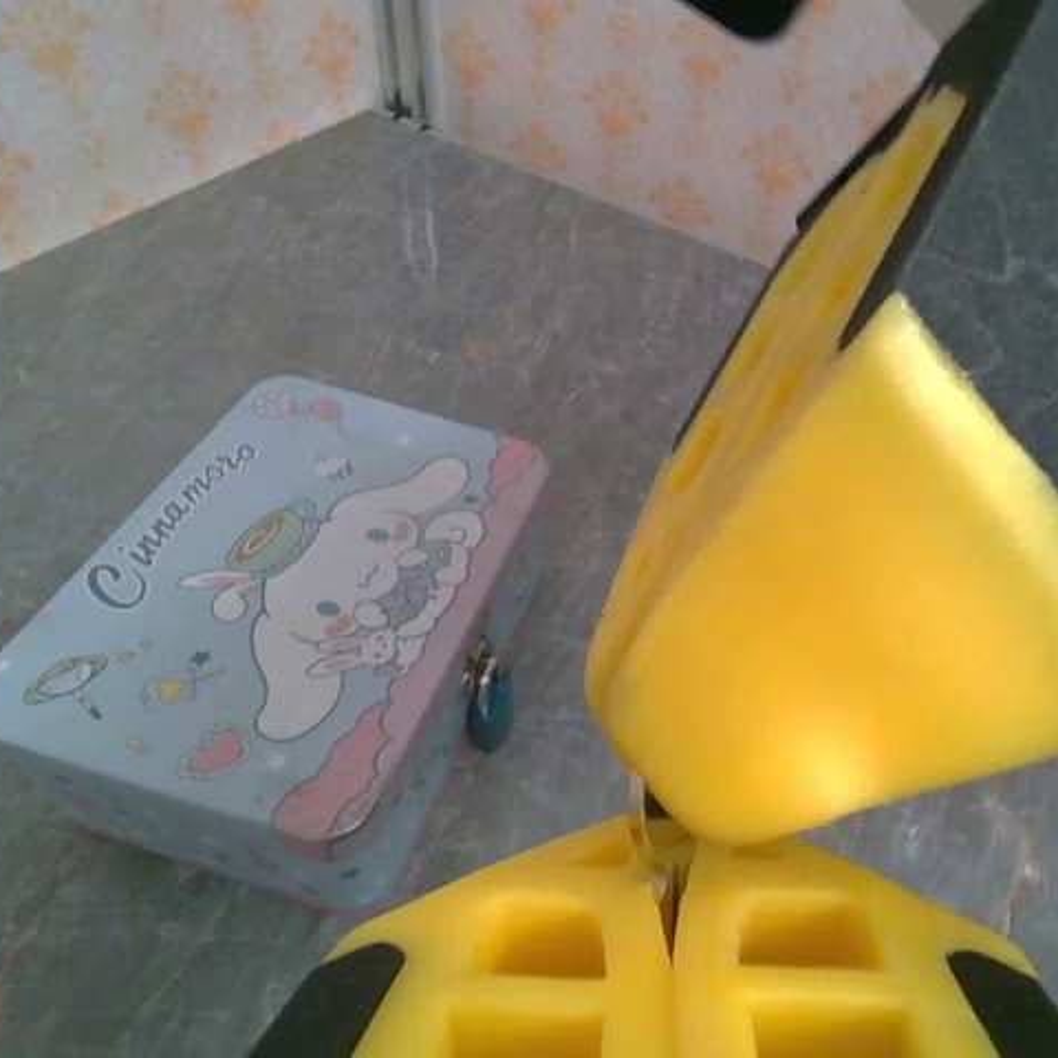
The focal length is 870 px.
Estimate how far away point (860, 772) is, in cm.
6.2
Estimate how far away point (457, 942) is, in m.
0.065
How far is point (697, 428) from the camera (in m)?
0.097
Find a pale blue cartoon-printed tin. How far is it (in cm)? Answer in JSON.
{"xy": [239, 695], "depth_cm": 26.3}
